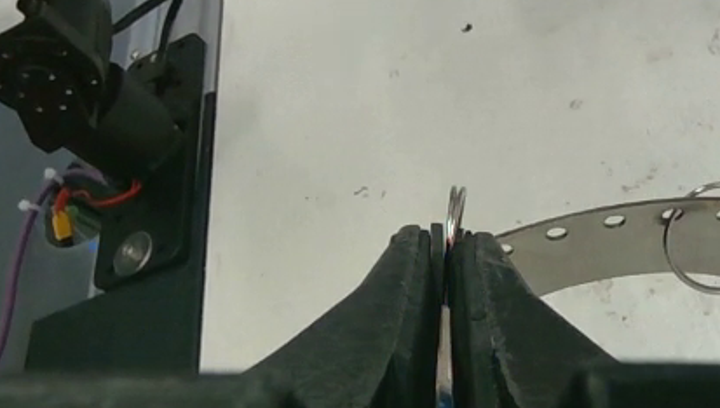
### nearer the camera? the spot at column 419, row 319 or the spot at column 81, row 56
The spot at column 419, row 319.

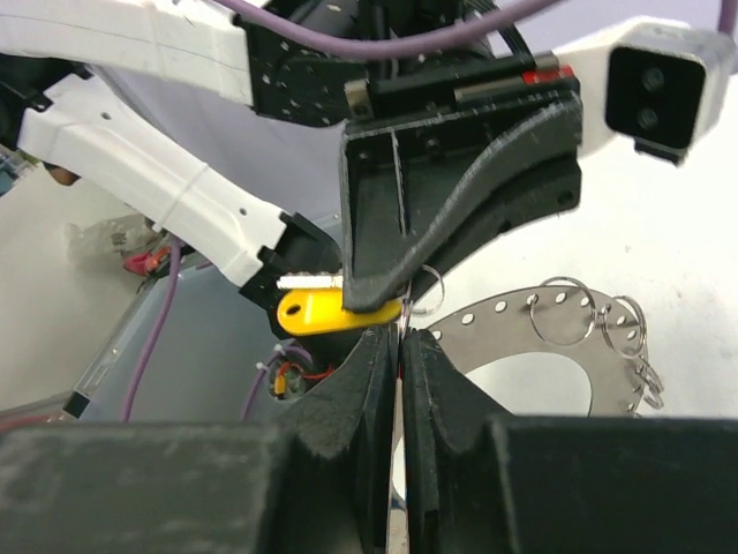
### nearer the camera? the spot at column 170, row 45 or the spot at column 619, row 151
The spot at column 170, row 45.

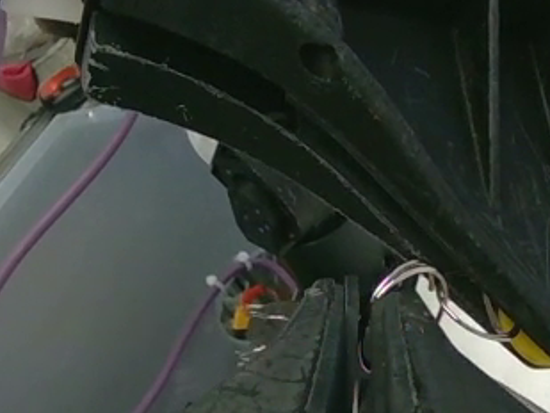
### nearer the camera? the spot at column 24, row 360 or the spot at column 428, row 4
The spot at column 428, row 4.

